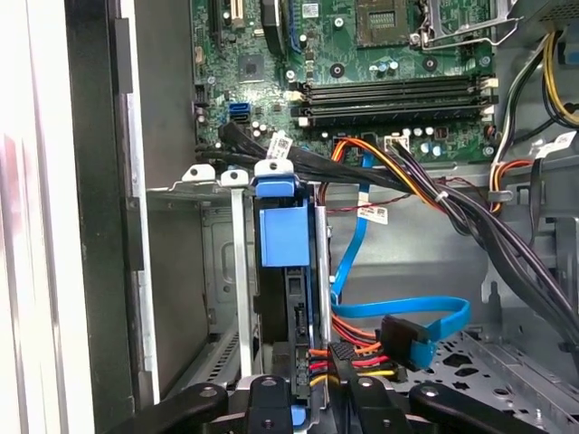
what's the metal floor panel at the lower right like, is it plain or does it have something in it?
it's not plain, it has lots of holes and cutouts punched through it.

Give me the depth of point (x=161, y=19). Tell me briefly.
Point (x=161, y=19) sits 22.8 centimeters from the camera.

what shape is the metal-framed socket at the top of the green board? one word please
square

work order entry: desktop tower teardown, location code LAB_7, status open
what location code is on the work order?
the location code is LAB_7.

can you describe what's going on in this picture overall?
it's a look inside an open computer case, with a green circuit board at the top and bundles of colored cables running across the metal interior. a black gripper reaches in from the bottom, near a blue and black part standing in the middle.

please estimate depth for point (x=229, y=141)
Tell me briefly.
The image puts point (x=229, y=141) at a depth of 25.7 centimeters.

